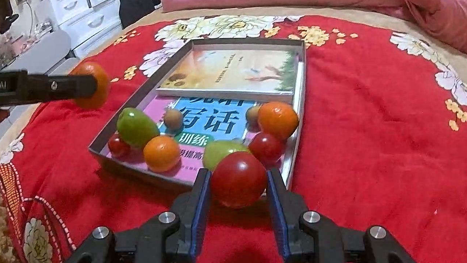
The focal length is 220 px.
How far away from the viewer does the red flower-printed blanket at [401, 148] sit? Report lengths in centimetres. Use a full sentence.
The depth of the red flower-printed blanket at [401, 148] is 20.1 cm.
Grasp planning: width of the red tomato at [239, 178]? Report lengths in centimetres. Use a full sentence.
The real width of the red tomato at [239, 178] is roughly 3.0 cm.
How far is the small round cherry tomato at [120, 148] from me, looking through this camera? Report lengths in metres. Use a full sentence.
The small round cherry tomato at [120, 148] is at a depth of 0.232 m.
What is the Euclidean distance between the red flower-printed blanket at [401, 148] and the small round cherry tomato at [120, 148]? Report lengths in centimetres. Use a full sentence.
Measured in 3D, the distance from the red flower-printed blanket at [401, 148] to the small round cherry tomato at [120, 148] is 32.1 cm.
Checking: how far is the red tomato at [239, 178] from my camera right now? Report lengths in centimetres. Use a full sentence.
From where the picture was taken, the red tomato at [239, 178] is about 10.9 cm away.
